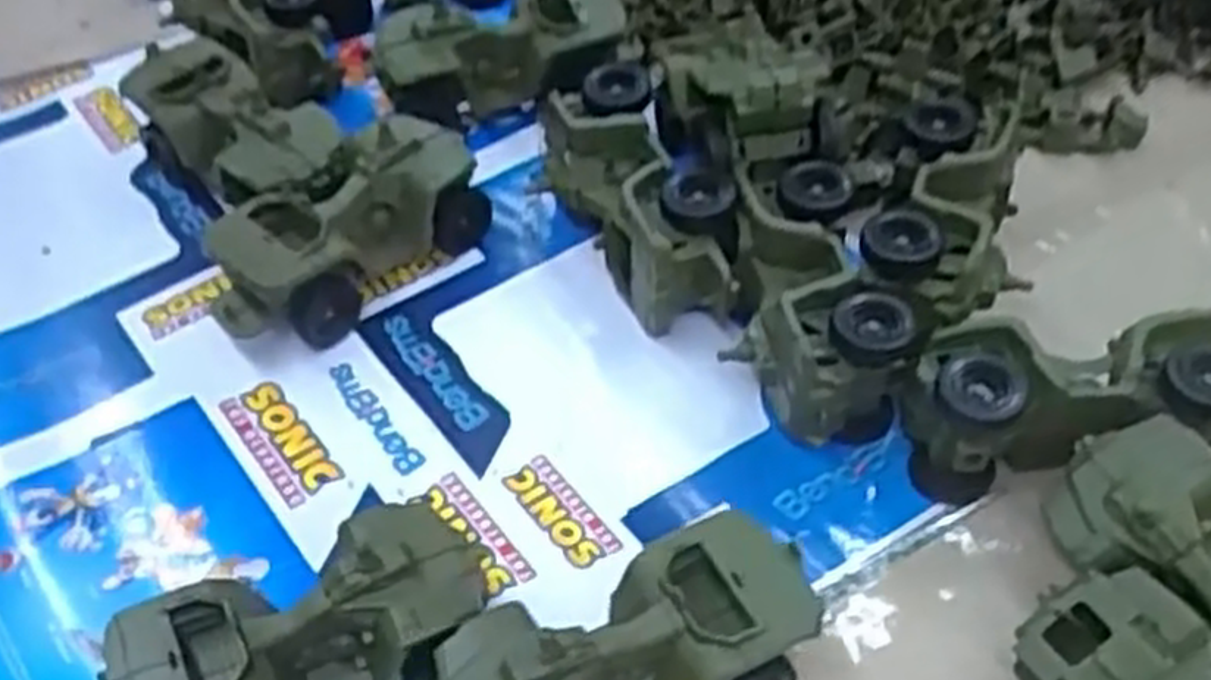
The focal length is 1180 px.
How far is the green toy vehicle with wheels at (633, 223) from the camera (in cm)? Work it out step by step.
Opposite edges: (598, 68), (722, 318)
Physical size ≈ 17.4 cm
Apparent size = √((722 − 598)² + (318 − 68)²) = 279 px
Depth = focal length × physical size ÷ apparent size = 1180 × 17.4 ÷ 279 = 73.6 cm
